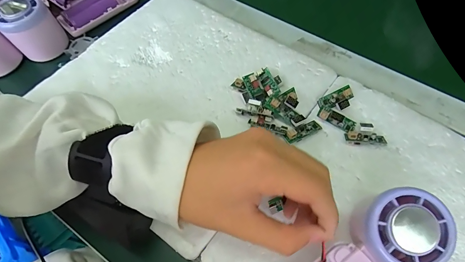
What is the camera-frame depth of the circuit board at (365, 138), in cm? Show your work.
Edges: (344, 137), (385, 138)
Actual size parallel to the image plane: about 3.9 cm
Size in pixels = sqrt((385 - 344)^2 + (138 - 137)^2) = 41 px
Focal length: about 280 px
Depth = focal length * actual size / size in pixels = 280 * 3.9 / 41 = 26.6 cm
